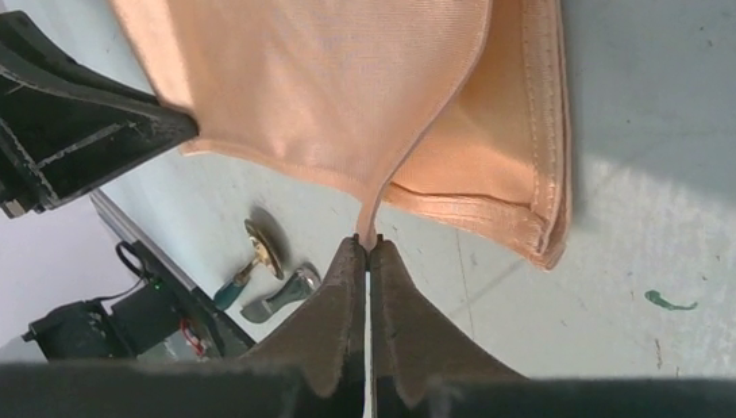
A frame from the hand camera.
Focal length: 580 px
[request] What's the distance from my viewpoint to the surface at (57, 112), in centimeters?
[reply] 29.6 cm
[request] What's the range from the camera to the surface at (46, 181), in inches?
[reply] 11.9 in
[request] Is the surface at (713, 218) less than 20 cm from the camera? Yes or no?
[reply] Yes
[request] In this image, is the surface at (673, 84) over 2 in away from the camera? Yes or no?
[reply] Yes
